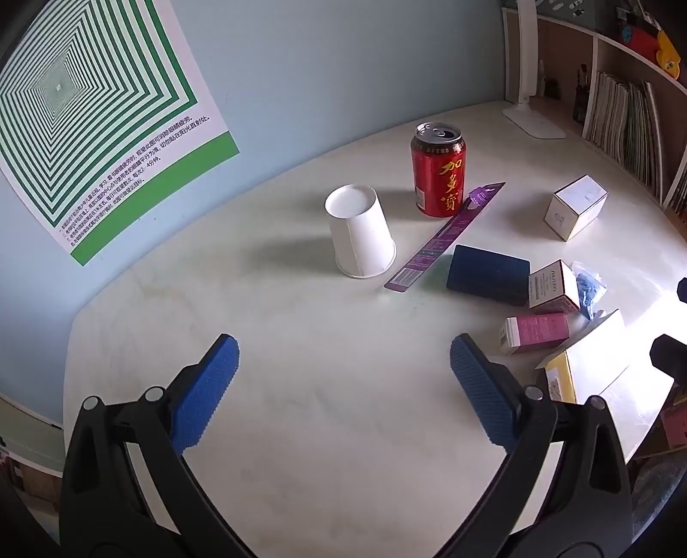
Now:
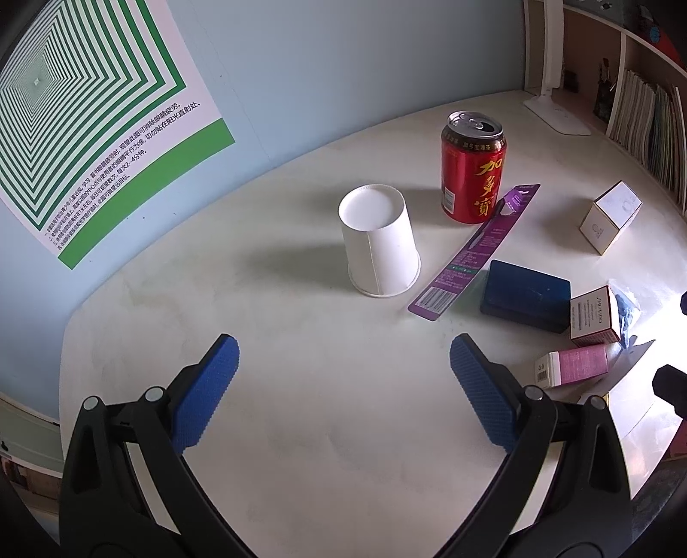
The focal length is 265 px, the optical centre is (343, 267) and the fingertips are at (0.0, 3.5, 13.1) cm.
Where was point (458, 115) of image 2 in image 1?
[424, 126]
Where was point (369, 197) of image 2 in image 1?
[350, 193]
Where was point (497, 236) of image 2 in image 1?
[462, 226]
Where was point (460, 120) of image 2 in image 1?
[425, 130]
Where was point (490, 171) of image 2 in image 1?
[451, 170]
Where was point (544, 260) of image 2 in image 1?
[509, 246]
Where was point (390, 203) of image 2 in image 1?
[365, 197]
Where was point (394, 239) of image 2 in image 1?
[369, 225]
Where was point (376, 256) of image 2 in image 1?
[355, 241]
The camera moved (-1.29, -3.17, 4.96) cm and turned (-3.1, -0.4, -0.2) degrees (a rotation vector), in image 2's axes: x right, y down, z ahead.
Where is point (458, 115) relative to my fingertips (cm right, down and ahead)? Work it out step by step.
In image 1: (424, 126)
Lens distortion: too large to triangulate
Depth by eye ≈ 20.2 cm
Right of the camera ≈ 10.8 cm
Down from the camera ≈ -14.4 cm
From the fingertips = (right, down, depth) − fingertips = (10.8, -14.4, 20.2) − (0.0, 3.5, 13.1) = (10.8, -17.9, 7.1) cm
Between the fingers? no
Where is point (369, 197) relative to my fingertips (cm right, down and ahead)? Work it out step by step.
In image 1: (350, 193)
Lens distortion: small
Corrected for the turn = (350, 193) rotated by (3.1, 0.4, 0.2) degrees = (352, 177)
Disparity in y = 177 − 197 = -20 px
Pixels from centre = 177 − 267 = -90 px
Depth = (focal length × move down − pixels from centre × move ahead) / disparity = (265 × (-3.17) − (-90) × 4.96) / (-20) = (-840.05 − (-446.4)) / (-20) = -393.65 / (-20) = 19.7 cm
Right of the camera ≈ 2.0 cm
Down from the camera ≈ -5.4 cm
From the fingertips = (right, down, depth) − fingertips = (2.0, -5.4, 19.7) − (0.0, 3.5, 13.1) = (2.0, -8.9, 6.6) cm
Between the fingers? no
